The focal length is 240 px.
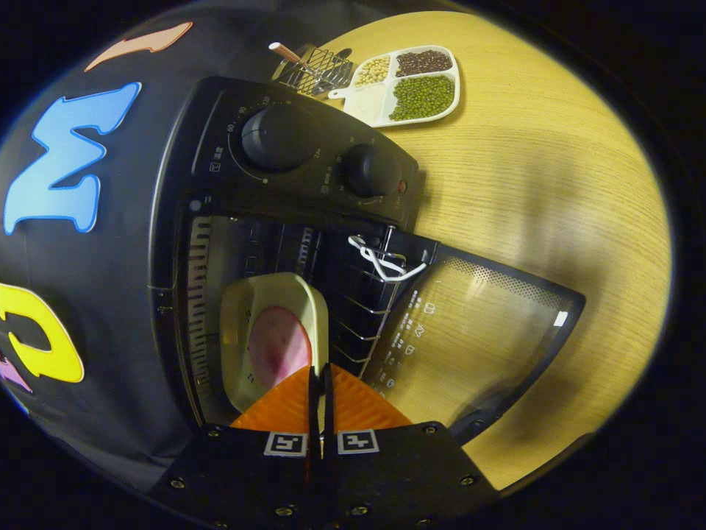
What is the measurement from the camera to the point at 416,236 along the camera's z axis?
0.513 ft

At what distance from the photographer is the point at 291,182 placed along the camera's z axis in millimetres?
107

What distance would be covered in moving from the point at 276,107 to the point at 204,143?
3.7cm

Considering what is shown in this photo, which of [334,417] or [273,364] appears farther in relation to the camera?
[273,364]

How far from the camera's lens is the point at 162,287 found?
7.9 centimetres

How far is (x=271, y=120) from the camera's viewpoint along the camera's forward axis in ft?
0.256

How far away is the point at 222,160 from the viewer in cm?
8.0

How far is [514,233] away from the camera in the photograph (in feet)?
0.457

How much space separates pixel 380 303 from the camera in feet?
0.494

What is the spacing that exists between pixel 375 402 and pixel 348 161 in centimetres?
14.3

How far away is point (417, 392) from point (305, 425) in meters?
0.151

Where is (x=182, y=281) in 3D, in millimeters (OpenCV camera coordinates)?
(-78, 8, 87)

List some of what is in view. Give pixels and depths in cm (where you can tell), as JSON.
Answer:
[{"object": "black electric oven", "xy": [286, 148], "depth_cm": 8.8}, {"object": "wire rack", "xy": [359, 294]}, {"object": "cream tray", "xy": [267, 302]}, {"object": "small wire basket", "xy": [315, 70]}]

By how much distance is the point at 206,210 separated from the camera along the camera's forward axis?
0.289ft

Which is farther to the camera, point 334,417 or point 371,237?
point 371,237

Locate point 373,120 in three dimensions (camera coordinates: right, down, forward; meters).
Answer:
(0.028, -0.171, 0.203)

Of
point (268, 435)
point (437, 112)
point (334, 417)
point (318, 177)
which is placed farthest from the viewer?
point (437, 112)

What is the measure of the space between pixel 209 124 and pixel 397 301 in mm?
154
